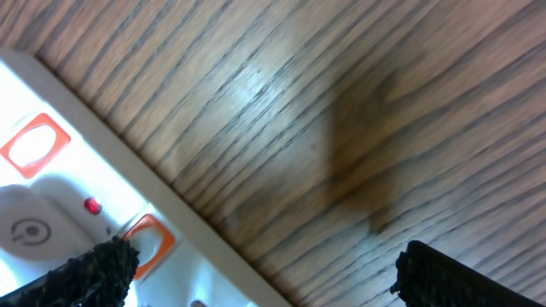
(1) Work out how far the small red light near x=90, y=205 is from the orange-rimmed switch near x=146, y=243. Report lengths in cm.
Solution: 2.4
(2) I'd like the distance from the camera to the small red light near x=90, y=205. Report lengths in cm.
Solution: 9.8
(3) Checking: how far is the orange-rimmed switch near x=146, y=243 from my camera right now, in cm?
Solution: 10.1
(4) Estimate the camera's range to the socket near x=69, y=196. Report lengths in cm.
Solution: 9.8
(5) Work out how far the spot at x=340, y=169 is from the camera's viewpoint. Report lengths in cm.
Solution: 10.8
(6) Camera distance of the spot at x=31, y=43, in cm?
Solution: 11.6
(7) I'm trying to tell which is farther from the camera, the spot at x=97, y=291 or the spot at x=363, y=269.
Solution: spot at x=363, y=269
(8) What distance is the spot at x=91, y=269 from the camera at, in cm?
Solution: 7.3
